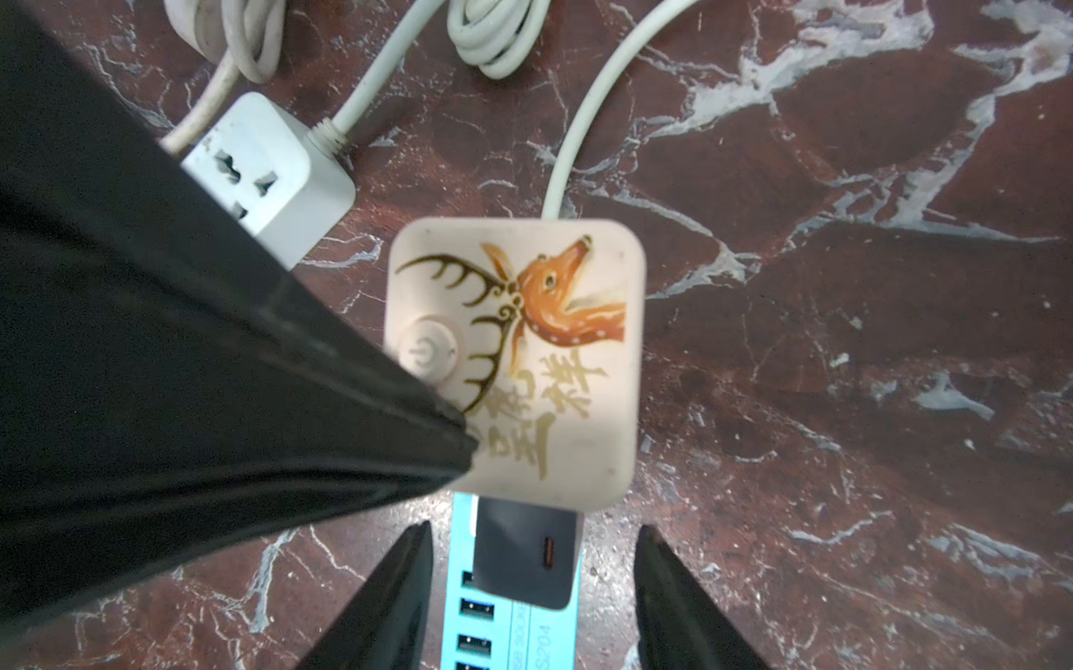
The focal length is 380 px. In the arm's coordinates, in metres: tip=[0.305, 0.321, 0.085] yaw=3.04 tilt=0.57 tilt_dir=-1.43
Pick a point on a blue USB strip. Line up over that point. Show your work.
Blue USB strip: at (504, 633)
Where the gripper would land: (533, 534)
Error right in the image ≈ -0.016 m
Error up in the image ≈ -0.049 m
Image right, in the arm's axes = (cos(yaw), sin(yaw)) = (cos(3.04), sin(3.04)) = (-0.995, 0.101)
Image up, in the arm's axes = (-sin(yaw), cos(yaw)) = (-0.101, -0.995)
Move = error right × image right + error up × image up = -0.016 × (-0.995, 0.101) + (-0.049) × (-0.101, -0.995) = (0.021, 0.047) m
Goal = tip + move = (0.305, 0.321) + (0.021, 0.047) = (0.326, 0.368) m
Length of the move = √(0.021² + 0.047²) = 0.051 m
Lined up already (within 0.02 m)? 0.051 ≥ 0.02, so no
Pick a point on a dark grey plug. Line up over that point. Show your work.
Dark grey plug: at (525, 556)
Where the gripper would land: (533, 534)
Error right in the image ≈ -0.002 m
Error up in the image ≈ -0.006 m
Image right, in the arm's axes = (cos(yaw), sin(yaw)) = (cos(3.04), sin(3.04)) = (-0.995, 0.101)
Image up, in the arm's axes = (-sin(yaw), cos(yaw)) = (-0.101, -0.995)
Move = error right × image right + error up × image up = -0.002 × (-0.995, 0.101) + (-0.006) × (-0.101, -0.995) = (0.003, 0.006) m
Goal = tip + move = (0.305, 0.321) + (0.003, 0.006) = (0.308, 0.327) m
Length of the move = √(0.003² + 0.006²) = 0.007 m
Lined up already (within 0.02 m)? 0.007 < 0.02, so yes
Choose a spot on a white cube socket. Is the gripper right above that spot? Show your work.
White cube socket: at (273, 173)
Where the gripper would land: (533, 534)
Error right in the image ≈ -0.116 m
Error up in the image ≈ 0.116 m
Image right, in the arm's axes = (cos(yaw), sin(yaw)) = (cos(3.04), sin(3.04)) = (-0.995, 0.101)
Image up, in the arm's axes = (-sin(yaw), cos(yaw)) = (-0.101, -0.995)
Move = error right × image right + error up × image up = -0.116 × (-0.995, 0.101) + 0.116 × (-0.101, -0.995) = (0.104, -0.127) m
Goal = tip + move = (0.305, 0.321) + (0.104, -0.127) = (0.409, 0.194) m
Length of the move = √(0.104² + (-0.127)²) = 0.164 m
Lined up (within 0.02 m)? 0.164 ≥ 0.02, so no
